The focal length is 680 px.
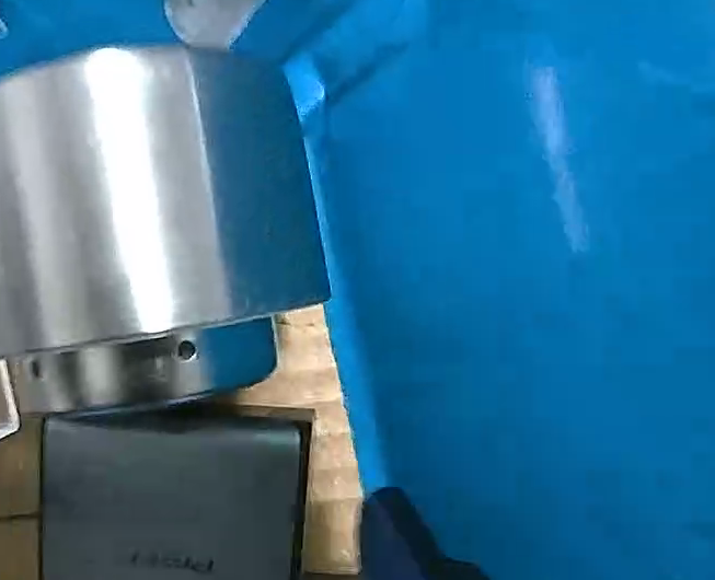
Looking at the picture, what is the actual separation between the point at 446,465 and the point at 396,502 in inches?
1.02

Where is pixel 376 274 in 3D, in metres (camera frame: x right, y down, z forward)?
(0.004, -0.003, 0.143)

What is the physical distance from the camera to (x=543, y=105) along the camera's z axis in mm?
97

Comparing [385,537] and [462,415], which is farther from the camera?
[462,415]

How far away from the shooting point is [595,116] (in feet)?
0.294

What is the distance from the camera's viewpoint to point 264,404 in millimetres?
153

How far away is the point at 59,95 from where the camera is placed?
0.091 metres

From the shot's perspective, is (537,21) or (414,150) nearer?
(537,21)

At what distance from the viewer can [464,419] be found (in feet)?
0.420

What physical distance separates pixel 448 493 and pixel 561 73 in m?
0.084

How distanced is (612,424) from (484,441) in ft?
0.106

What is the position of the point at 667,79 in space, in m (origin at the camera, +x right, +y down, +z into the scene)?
(0.042, -0.027, 0.078)

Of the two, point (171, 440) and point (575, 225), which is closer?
point (575, 225)

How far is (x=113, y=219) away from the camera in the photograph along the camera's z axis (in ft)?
0.306

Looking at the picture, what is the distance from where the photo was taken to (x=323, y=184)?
152 millimetres

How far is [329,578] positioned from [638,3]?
5.33 inches

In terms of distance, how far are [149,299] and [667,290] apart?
0.241ft

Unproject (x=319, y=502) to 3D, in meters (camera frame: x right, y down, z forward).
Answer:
(-0.008, 0.050, 0.153)

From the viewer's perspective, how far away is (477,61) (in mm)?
106

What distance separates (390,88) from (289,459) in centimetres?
7.2

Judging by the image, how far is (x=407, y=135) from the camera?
0.125 metres
